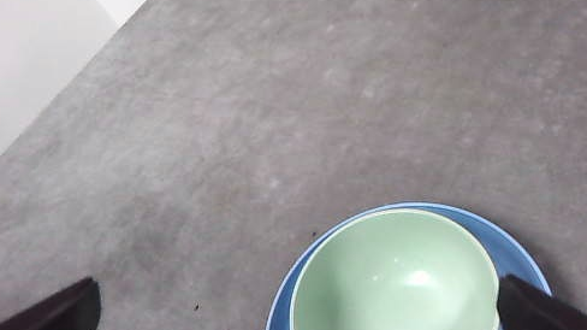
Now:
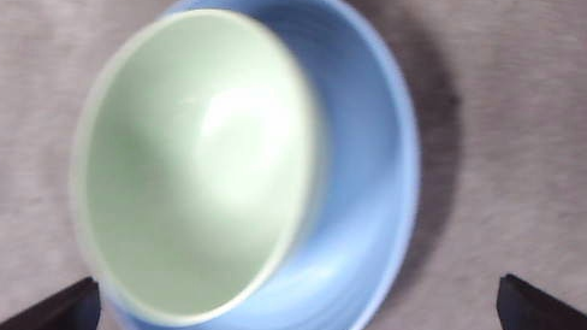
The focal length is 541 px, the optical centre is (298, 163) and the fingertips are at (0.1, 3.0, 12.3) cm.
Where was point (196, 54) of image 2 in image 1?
[400, 238]
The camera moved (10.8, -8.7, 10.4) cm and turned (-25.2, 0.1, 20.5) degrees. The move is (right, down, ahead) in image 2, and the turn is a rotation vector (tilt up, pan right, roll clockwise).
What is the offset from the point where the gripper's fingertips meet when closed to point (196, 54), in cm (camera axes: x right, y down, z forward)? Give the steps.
In image 1: (400, 238)
Lens distortion: small
Corrected for the turn = (400, 238) rotated by (25.2, -0.1, -20.5) degrees = (381, -44)
Parallax in x = 381 - 196 = 185 px
Pixels from centre = 381 - 298 = 83 px
Depth = (focal length * move right - pixels from centre * move ahead) / parallax = (541 * 10.8 - 83 * 10.4) / 185 = (5842.8 - 863.2) / 185 = 4979.6 / 185 = 26.9 cm
Right of the camera = (x - centre x) * depth / focal length = (196 - 298) * 26.9 / 541 = -5.1 cm
Down from the camera = (y - centre y) * depth / focal length = (54 - 163) * 26.9 / 541 = -5.4 cm
Offset = (right, down, depth) - fingertips = (-5.1, -5.4, 26.9) - (0.1, 3.0, 12.3) = (-5.2, -8.4, 14.6) cm
Between the fingers? no
